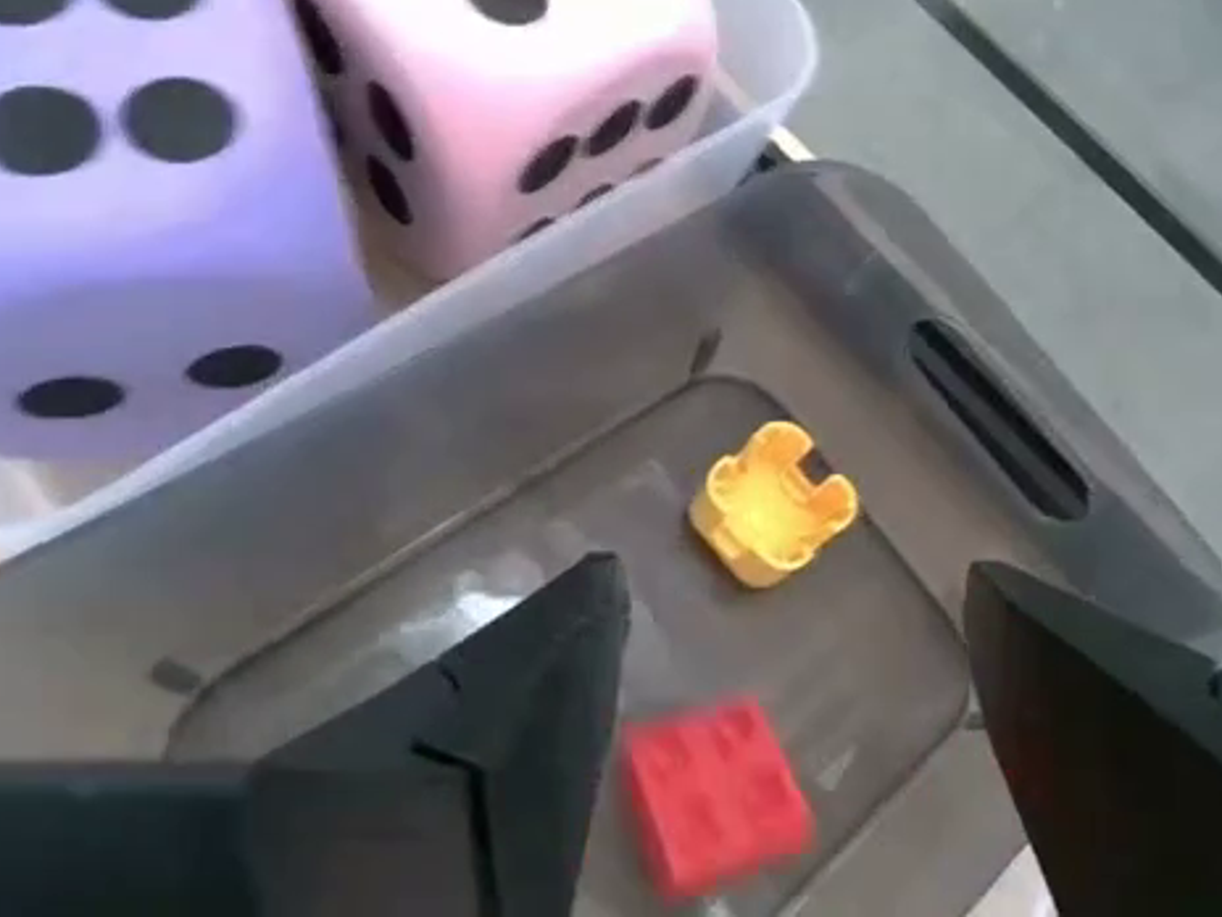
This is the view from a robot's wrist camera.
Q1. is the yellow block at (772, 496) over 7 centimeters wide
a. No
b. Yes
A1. a

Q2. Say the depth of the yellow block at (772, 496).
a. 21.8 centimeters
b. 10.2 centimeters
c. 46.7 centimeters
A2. a

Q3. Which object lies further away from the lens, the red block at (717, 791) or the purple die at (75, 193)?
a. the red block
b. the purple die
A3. a

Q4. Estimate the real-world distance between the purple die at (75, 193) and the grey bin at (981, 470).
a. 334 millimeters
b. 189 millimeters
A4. b

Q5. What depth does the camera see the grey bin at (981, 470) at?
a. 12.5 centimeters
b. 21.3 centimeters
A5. b

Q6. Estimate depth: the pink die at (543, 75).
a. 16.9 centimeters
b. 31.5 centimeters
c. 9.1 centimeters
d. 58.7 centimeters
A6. a

